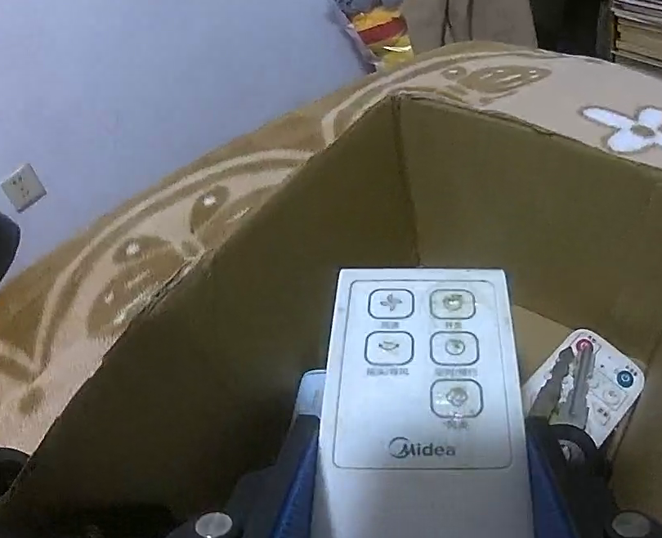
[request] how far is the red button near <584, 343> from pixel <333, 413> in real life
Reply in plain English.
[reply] The actual distance between pixel <333, 413> and the red button near <584, 343> is close to 140 mm.
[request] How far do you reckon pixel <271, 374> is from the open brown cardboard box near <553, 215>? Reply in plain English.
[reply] A string stretched from pixel <271, 374> to the open brown cardboard box near <553, 215> would measure 134 mm.
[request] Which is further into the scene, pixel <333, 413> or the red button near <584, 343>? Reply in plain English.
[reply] Of the pair pixel <333, 413> and the red button near <584, 343>, the one farther out is the red button near <584, 343>.
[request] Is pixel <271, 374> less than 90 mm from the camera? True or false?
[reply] False.
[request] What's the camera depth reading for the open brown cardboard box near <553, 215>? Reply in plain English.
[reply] The estimated depth of the open brown cardboard box near <553, 215> from the camera is 192 mm.
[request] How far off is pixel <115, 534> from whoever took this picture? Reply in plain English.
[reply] As far as I can tell, pixel <115, 534> is 145 mm from the camera.
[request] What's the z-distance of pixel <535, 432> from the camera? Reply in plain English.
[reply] The camera is separated from pixel <535, 432> by 101 mm.
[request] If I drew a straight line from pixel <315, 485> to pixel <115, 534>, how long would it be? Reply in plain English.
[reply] The actual distance between pixel <315, 485> and pixel <115, 534> is close to 92 mm.
